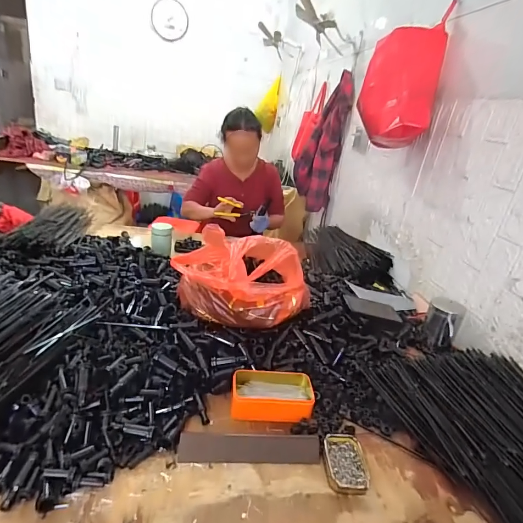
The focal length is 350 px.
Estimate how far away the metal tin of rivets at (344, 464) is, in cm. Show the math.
Endpoints: (347, 434), (347, 494)
Actual span ≈ 9.4 cm
Apparent span = 494 - 434 = 60 px
Distance = focal length × actual span / apparent span = 350 × 9.4 / 60 = 54.8 cm
